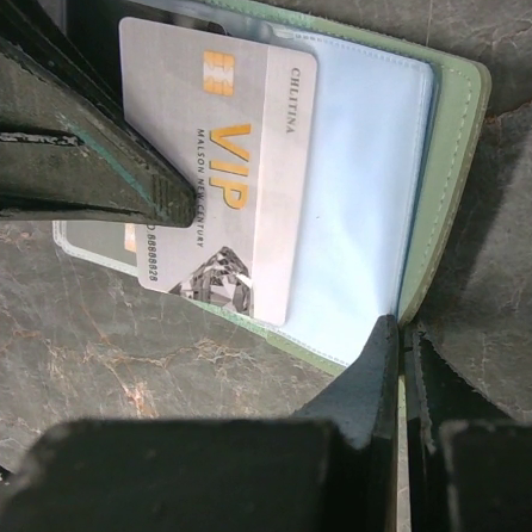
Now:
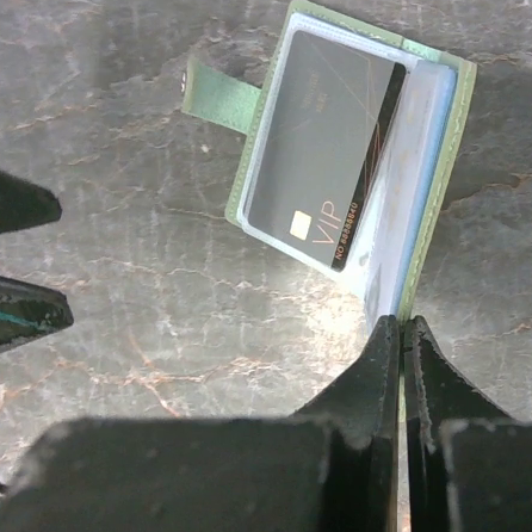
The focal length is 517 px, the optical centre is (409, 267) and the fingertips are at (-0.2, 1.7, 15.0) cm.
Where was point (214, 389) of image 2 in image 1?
[177, 376]
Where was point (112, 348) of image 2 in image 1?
[66, 318]
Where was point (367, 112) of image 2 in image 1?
out of view
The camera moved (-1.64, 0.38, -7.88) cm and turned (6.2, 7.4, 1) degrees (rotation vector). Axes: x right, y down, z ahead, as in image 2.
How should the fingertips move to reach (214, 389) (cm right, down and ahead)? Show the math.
Same point in image 1: (177, 376)
Lens distortion: small
With the camera's turn undone = (177, 376) rotated by (-6.2, -7.4, -1) degrees = (85, 451)
Parallax in x = 85 - 214 = -129 px
Pixels from centre = 85 - 409 = -324 px
Depth = (focal length * move right - pixels from centre * move ahead) / parallax = (517 * (-1.64) - (-324) * (-7.88)) / (-129) = (-847.88 - 2553.12) / (-129) = -3401 / (-129) = 26.4 cm
Right of the camera = (x - centre x) * depth / focal length = (214 - 409) * 26.4 / 517 = -10.0 cm
Down from the camera = (y - centre y) * depth / focal length = (389 - 267) * 26.4 / 517 = 6.2 cm
From the fingertips = (right, down, depth) - fingertips = (-10.0, 6.2, 26.4) - (-0.2, 1.7, 15.0) = (-9.8, 4.5, 11.4) cm
Between the fingers? no
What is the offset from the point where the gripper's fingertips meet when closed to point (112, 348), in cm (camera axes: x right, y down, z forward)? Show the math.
Same point in image 1: (66, 318)
Lens distortion: small
With the camera's turn undone = (66, 318) rotated by (-6.2, -7.4, -1) degrees = (-46, 391)
Parallax in x = -46 - 112 = -158 px
Pixels from centre = -46 - 409 = -455 px
Depth = (focal length * move right - pixels from centre * move ahead) / parallax = (517 * (-1.64) - (-455) * (-7.88)) / (-158) = (-847.88 - 3585.4) / (-158) = -4433.28 / (-158) = 28.1 cm
Right of the camera ~ -16.3 cm
Down from the camera ~ 4.4 cm
From the fingertips = (right, down, depth) - fingertips = (-16.3, 4.4, 28.1) - (-0.2, 1.7, 15.0) = (-16.1, 2.7, 13.1) cm
Between the fingers? no
